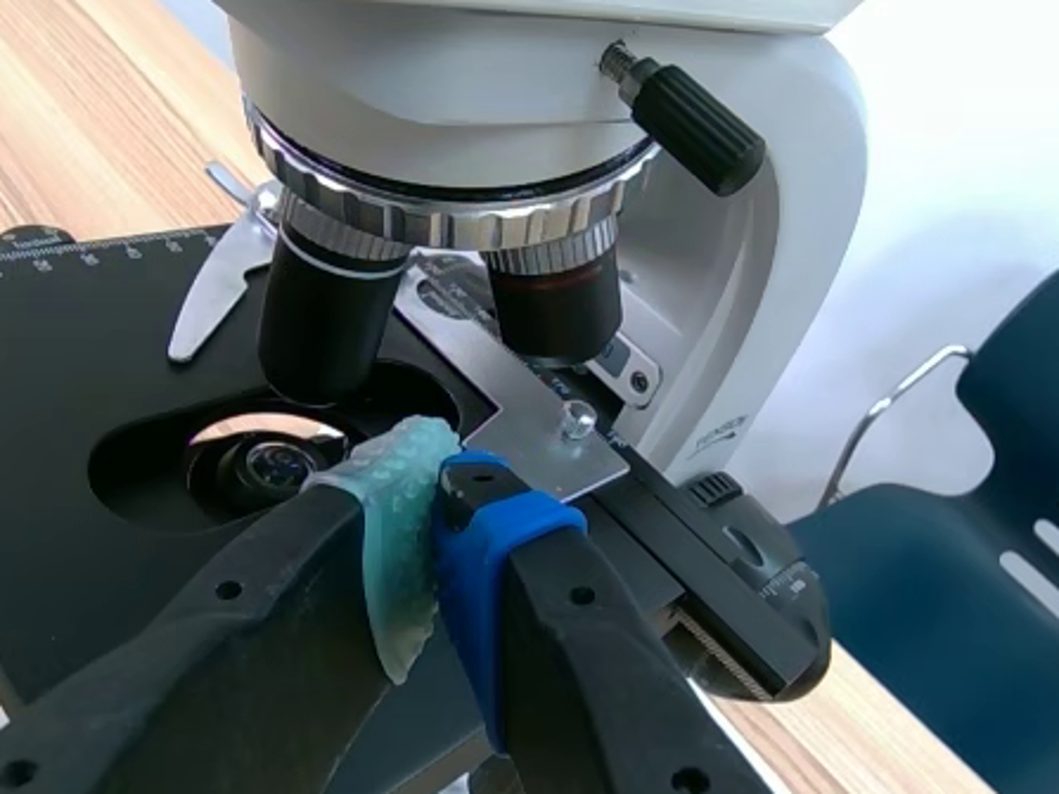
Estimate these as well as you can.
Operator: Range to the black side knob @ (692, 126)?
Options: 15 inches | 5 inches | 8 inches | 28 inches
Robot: 5 inches
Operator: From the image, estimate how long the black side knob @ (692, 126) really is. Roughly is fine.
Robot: 1 inch.
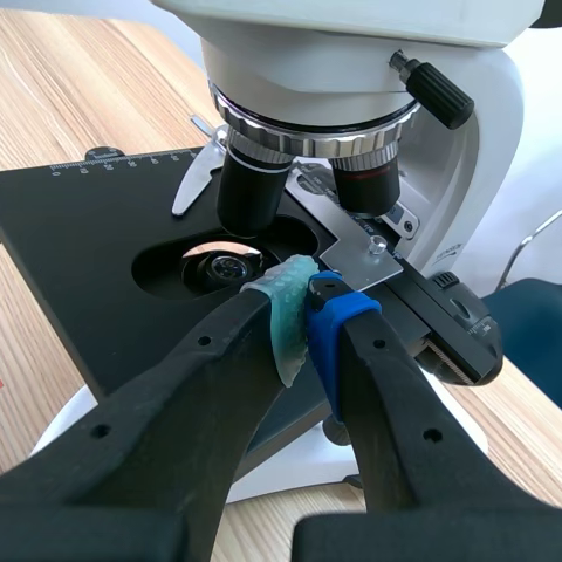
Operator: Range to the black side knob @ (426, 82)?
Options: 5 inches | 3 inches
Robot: 5 inches
